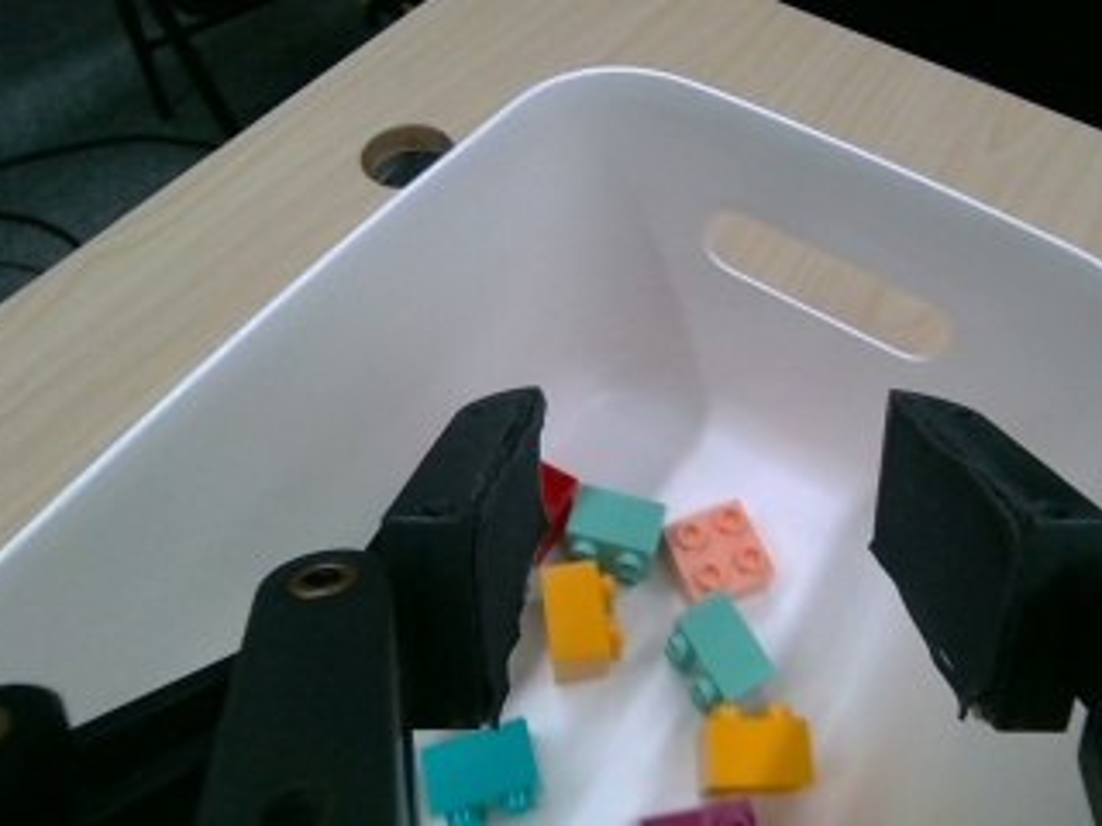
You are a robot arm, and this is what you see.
the pink brick at pixel <718, 552> grasp width - 3.4 cm
Euclidean distance the yellow-orange brick at pixel <583, 614> to the pink brick at pixel <718, 552> - 5.6 cm
the pink brick at pixel <718, 552> distance to camera - 26.9 cm
